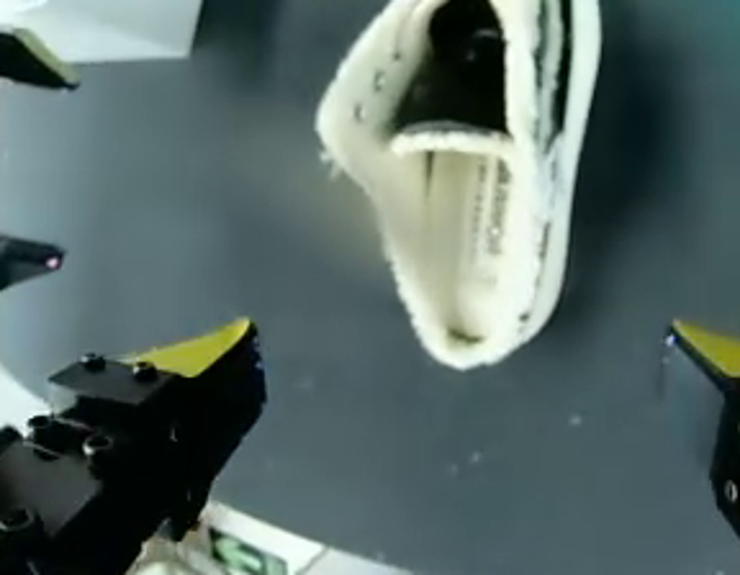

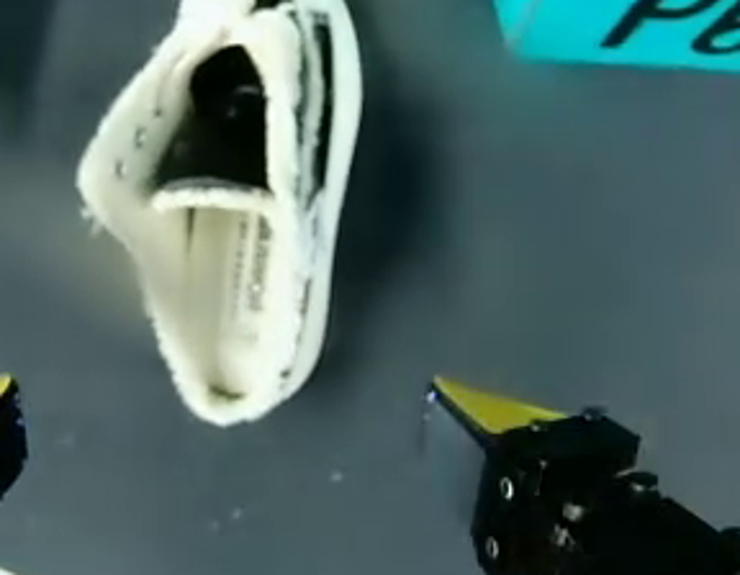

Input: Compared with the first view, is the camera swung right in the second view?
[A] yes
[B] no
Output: A
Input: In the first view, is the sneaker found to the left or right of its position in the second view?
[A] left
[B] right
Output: B
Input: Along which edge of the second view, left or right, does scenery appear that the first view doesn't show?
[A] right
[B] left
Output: A
